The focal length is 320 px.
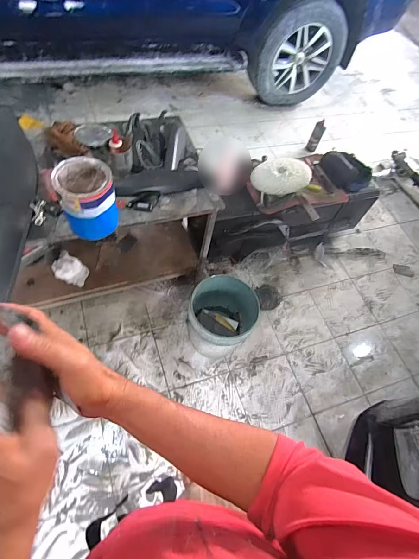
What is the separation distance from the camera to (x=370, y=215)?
258.7 centimetres

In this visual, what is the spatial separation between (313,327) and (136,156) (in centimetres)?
127.1

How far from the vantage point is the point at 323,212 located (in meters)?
1.984

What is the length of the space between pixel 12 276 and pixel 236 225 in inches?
40.64

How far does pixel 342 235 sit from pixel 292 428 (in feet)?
4.829

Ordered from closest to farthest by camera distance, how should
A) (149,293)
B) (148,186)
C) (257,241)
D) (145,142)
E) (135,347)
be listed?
(148,186), (145,142), (135,347), (149,293), (257,241)

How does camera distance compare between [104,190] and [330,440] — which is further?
[330,440]

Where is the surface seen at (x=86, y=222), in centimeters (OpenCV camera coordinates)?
(-41.2, -19.1, 108.3)

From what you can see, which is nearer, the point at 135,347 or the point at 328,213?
the point at 135,347

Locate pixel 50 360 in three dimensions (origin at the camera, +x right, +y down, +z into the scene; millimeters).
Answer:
(-143, 73, 290)

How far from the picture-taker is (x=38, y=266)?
5.093 ft

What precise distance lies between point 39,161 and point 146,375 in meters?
1.031

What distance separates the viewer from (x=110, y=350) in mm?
1547

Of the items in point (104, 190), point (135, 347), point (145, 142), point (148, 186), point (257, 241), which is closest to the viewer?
point (104, 190)

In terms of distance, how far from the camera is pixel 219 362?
1598 mm

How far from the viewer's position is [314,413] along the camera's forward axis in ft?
5.077

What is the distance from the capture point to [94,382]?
1.011 ft

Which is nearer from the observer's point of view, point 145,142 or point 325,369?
point 145,142

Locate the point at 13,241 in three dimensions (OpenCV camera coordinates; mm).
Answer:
(-647, -125, 1062)

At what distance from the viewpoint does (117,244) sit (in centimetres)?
170.1

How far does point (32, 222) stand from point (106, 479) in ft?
3.377

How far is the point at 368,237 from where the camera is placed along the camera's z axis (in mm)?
2396

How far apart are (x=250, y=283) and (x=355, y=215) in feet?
2.825
